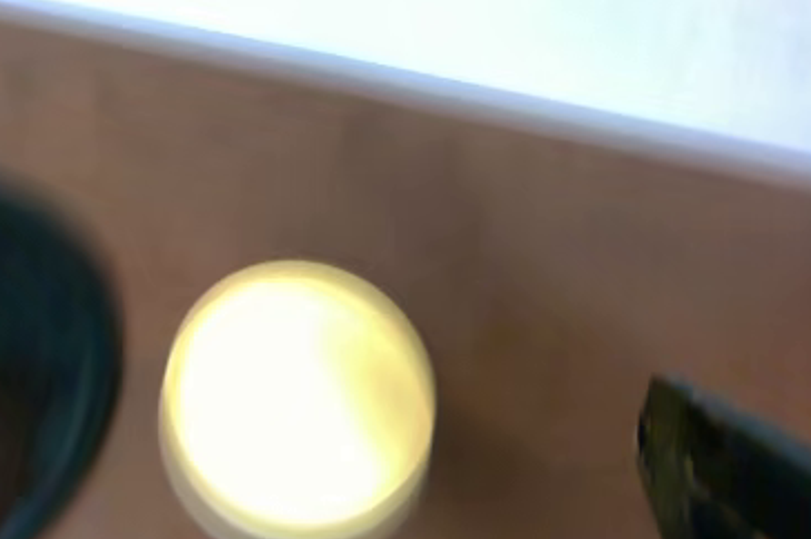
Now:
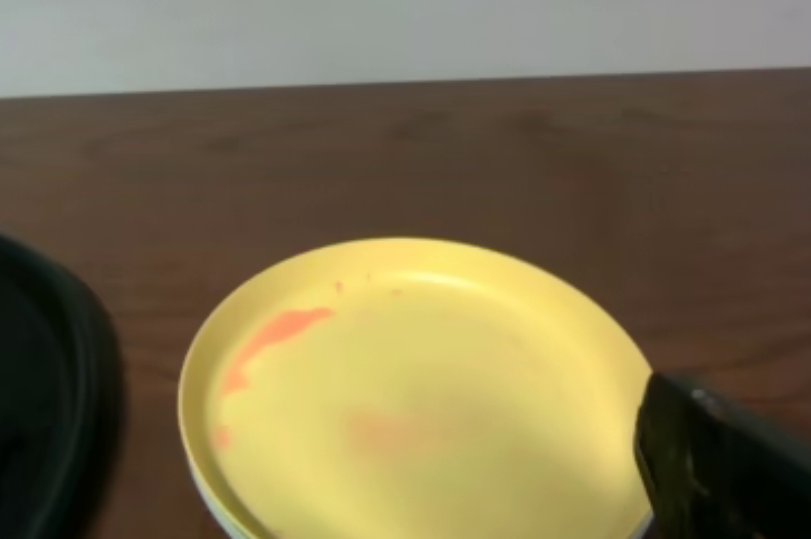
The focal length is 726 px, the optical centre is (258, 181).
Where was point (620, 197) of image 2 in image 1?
[483, 247]
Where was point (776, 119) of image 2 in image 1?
[618, 192]
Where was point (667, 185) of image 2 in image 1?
[517, 243]
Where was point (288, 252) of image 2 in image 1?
[247, 251]
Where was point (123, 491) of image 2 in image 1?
[128, 423]
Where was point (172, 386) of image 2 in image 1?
[160, 353]
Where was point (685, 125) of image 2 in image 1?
[554, 184]
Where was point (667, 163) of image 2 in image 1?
[526, 220]
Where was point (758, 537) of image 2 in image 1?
on the gripper
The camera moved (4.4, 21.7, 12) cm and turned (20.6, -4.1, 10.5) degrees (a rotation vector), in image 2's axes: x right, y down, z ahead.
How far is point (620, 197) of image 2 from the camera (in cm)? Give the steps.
In image 1: (483, 247)
Lens distortion: small
Corrected for the turn = (483, 247) rotated by (-20.6, 4.1, -10.5) degrees = (602, 481)
Parallax in y = 481 - 197 = 284 px
Pixels from centre = 481 - 181 = 300 px
Depth = (focal length * move down - pixels from centre * move ahead) / parallax = (726 * 21.7 - 300 * 12) / 284 = (15754.2 - 3600) / 284 = 12154.2 / 284 = 42.8 cm
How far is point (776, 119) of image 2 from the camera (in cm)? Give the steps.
In image 1: (618, 192)
Lens distortion: small
Corrected for the turn = (618, 192) rotated by (-20.6, 4.1, -10.5) degrees = (729, 390)
Parallax in y = 390 - 119 = 271 px
Pixels from centre = 390 - 181 = 209 px
Depth = (focal length * move down - pixels from centre * move ahead) / parallax = (726 * 21.7 - 209 * 12) / 271 = (15754.2 - 2508) / 271 = 13246.2 / 271 = 48.9 cm
